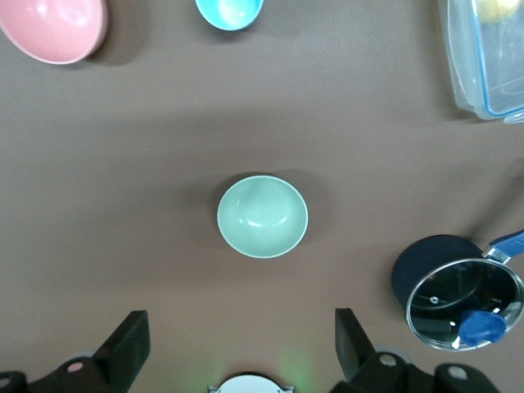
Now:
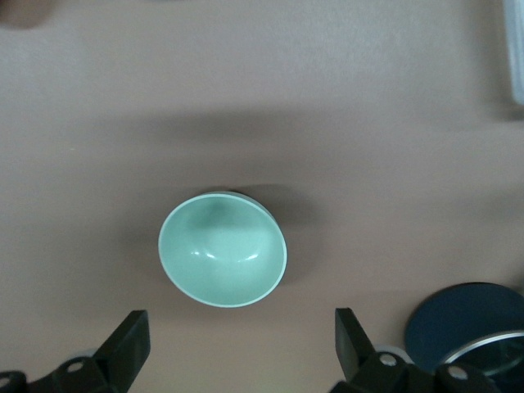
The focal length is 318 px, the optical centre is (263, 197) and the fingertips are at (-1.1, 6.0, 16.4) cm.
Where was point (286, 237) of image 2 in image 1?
[307, 204]
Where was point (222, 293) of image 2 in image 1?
[261, 248]
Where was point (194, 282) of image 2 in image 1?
[241, 242]
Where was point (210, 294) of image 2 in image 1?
[252, 250]
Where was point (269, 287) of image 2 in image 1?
[295, 242]
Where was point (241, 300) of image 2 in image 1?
[276, 252]
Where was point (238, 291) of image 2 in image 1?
[273, 246]
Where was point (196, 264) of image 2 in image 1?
[242, 230]
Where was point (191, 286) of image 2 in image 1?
[239, 245]
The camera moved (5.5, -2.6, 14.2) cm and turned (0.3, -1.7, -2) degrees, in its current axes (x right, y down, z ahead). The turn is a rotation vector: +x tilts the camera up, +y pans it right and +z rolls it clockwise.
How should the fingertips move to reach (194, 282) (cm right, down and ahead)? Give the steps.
Same point in image 1: (241, 242)
Lens distortion: small
Without the rotation = (241, 242) rotated by (-0.3, 1.7, 2) degrees = (249, 243)
Disparity in x = 249 - 194 = 55 px
Pixels from centre = 249 - 263 = -14 px
Depth = (focal length * move right - pixels from centre * move ahead) / disparity = (318 * 5.5 - (-14) * 14.2) / 55 = (1749 - (-198.8)) / 55 = 1947.8 / 55 = 35.4 cm
Right of the camera = (x - centre x) * depth / focal length = (194 - 263) * 35.4 / 318 = -7.7 cm
Down from the camera = (y - centre y) * depth / focal length = (282 - 197) * 35.4 / 318 = 9.5 cm
Offset = (right, down, depth) - fingertips = (-7.7, 9.5, 35.4) - (-1.1, 6.0, 16.4) = (-6.6, 3.5, 19.0) cm
If I closed now, would that point be between the fingertips? no
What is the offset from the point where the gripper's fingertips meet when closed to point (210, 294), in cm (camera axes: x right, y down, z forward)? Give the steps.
Same point in image 1: (252, 250)
Lens distortion: small
Without the rotation = (252, 250) rotated by (-0.3, 1.7, 2) degrees = (260, 251)
Disparity in x = 260 - 210 = 50 px
Pixels from centre = 260 - 263 = -3 px
Depth = (focal length * move right - pixels from centre * move ahead) / disparity = (318 * 5.5 - (-3) * 14.2) / 50 = (1749 - (-42.6)) / 50 = 1791.6 / 50 = 35.8 cm
Right of the camera = (x - centre x) * depth / focal length = (210 - 263) * 35.8 / 318 = -6.0 cm
Down from the camera = (y - centre y) * depth / focal length = (294 - 197) * 35.8 / 318 = 10.9 cm
Offset = (right, down, depth) - fingertips = (-6.0, 10.9, 35.8) - (-1.1, 6.0, 16.4) = (-4.9, 4.9, 19.4) cm
If I closed now, would that point be between the fingertips? no
